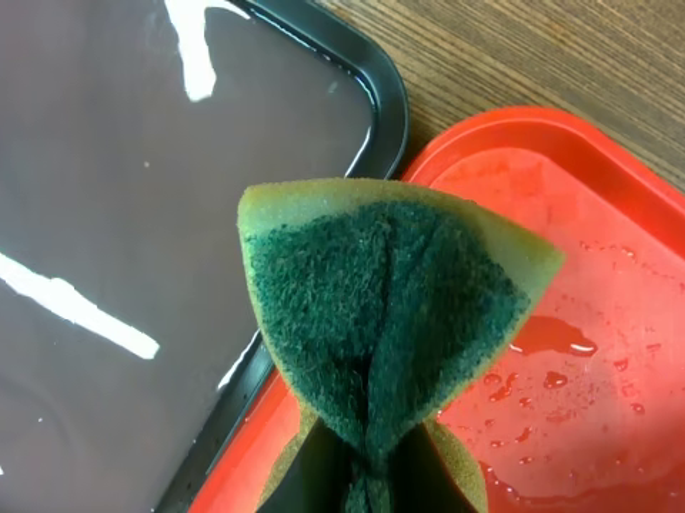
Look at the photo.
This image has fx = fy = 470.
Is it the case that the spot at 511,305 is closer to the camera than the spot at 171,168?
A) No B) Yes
B
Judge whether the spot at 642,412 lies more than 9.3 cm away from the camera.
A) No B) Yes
B
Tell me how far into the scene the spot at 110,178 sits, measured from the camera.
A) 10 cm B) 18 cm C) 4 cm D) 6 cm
B
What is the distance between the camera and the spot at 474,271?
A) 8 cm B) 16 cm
A
